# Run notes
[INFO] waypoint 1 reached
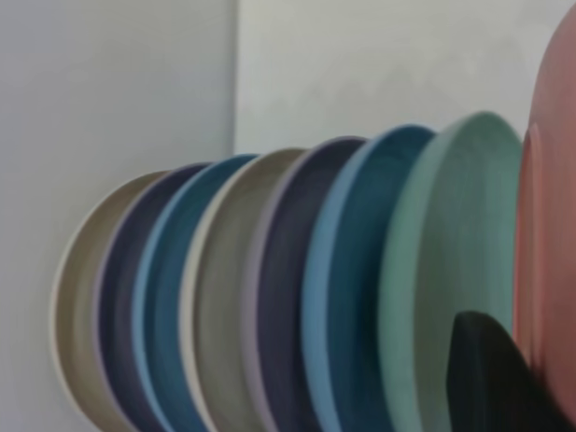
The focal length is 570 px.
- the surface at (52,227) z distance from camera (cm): 41
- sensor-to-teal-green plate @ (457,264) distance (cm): 28
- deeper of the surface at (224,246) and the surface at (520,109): surface at (520,109)
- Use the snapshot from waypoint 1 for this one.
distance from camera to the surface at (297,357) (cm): 27
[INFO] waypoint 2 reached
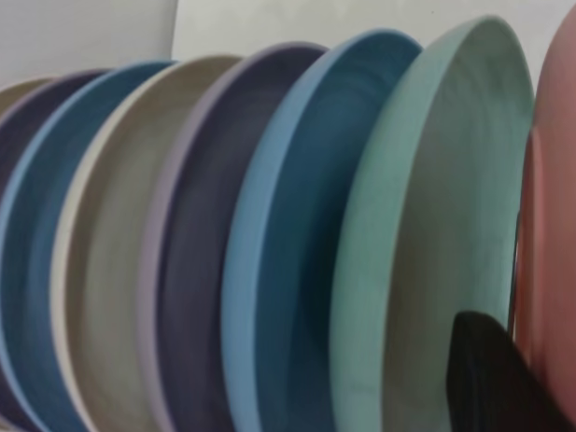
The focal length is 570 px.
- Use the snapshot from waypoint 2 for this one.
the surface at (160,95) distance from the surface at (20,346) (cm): 11
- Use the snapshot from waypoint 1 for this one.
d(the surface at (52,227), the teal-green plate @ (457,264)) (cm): 28
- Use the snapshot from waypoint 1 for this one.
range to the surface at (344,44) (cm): 48
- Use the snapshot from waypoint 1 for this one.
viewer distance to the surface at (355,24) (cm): 48
